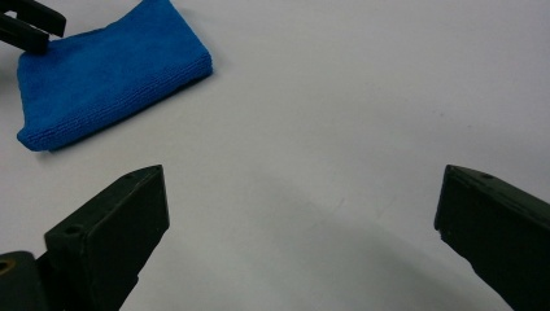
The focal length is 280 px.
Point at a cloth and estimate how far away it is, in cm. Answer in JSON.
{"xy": [110, 71], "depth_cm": 24.7}
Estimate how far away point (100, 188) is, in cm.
18.5
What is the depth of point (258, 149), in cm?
17.5
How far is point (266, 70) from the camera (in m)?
0.221
